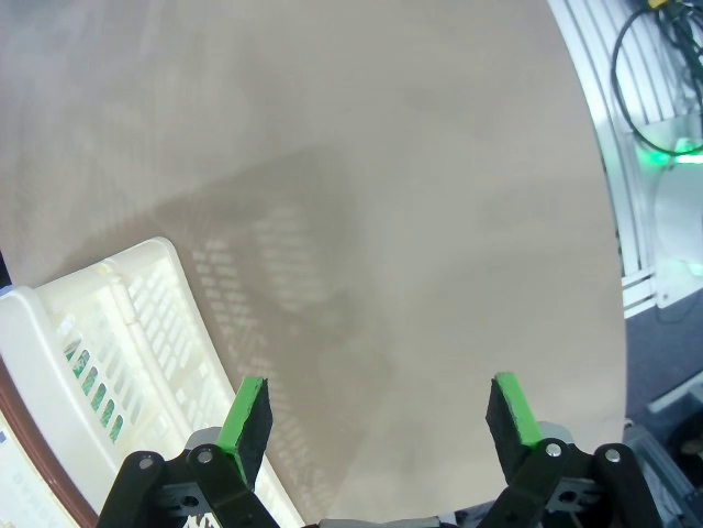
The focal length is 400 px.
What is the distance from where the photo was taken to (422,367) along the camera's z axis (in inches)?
12.76

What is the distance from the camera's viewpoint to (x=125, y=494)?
0.073 meters

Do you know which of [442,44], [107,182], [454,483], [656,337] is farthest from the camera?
[656,337]

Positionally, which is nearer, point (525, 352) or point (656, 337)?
point (525, 352)

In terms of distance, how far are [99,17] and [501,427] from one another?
0.427 metres

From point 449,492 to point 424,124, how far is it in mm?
348

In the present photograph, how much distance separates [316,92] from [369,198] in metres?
0.089

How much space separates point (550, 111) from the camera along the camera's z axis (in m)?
0.266

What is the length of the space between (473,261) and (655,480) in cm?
143.4

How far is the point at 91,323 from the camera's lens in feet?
0.645

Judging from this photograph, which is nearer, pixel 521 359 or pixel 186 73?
pixel 186 73

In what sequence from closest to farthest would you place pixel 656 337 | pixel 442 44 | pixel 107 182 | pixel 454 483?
pixel 442 44
pixel 107 182
pixel 454 483
pixel 656 337

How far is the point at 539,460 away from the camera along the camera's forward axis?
84mm

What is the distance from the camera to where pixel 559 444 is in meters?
0.089

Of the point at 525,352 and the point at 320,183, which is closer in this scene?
the point at 320,183

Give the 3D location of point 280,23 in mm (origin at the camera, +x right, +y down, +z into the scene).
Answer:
(-53, -189, 262)

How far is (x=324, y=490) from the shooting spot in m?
0.365

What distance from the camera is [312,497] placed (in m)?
0.370

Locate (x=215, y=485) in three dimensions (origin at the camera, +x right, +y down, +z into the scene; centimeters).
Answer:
(-3.2, 5.1, 8.1)

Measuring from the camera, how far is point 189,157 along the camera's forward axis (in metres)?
0.293

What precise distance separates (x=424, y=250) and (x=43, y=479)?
0.291 metres

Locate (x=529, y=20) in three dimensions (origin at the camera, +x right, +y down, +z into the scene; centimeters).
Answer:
(14.2, -19.7, 24.8)

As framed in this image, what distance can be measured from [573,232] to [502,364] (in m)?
0.127
